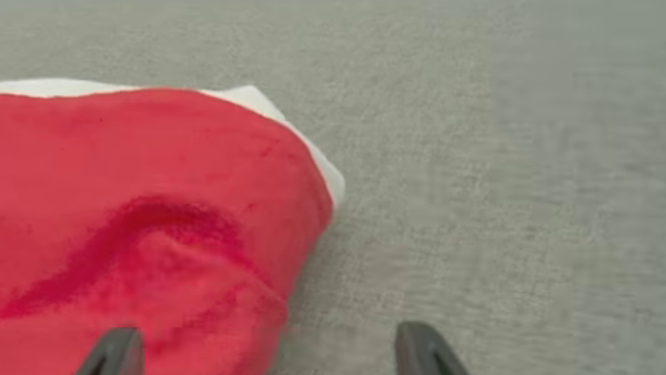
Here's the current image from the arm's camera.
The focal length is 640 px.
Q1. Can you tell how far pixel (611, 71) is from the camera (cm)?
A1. 24.9cm.

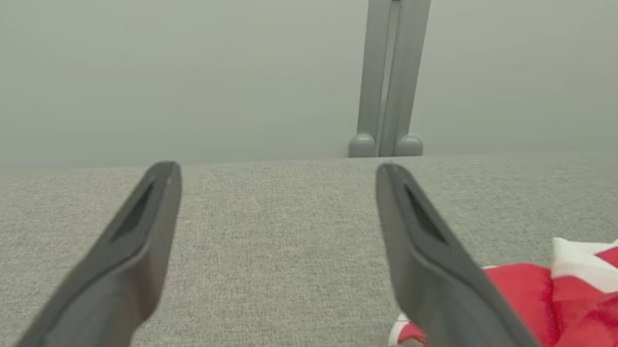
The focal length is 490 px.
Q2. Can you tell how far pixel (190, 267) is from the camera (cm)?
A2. 28.1cm.

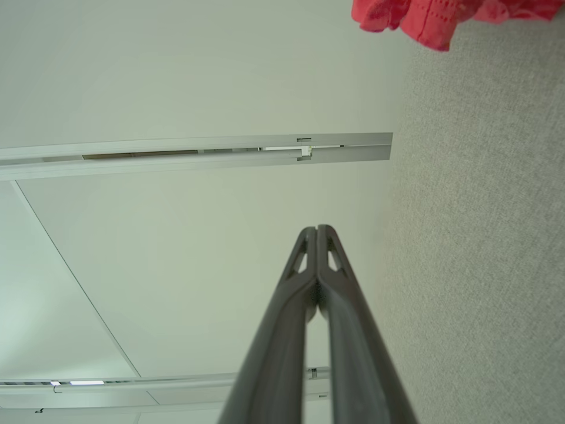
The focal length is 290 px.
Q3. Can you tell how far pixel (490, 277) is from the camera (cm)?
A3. 18.3cm.

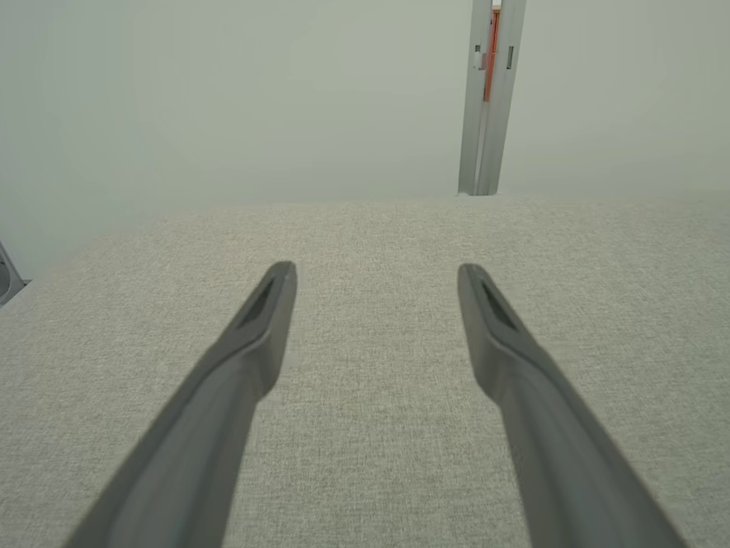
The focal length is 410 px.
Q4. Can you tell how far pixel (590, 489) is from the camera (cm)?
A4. 5.6cm.

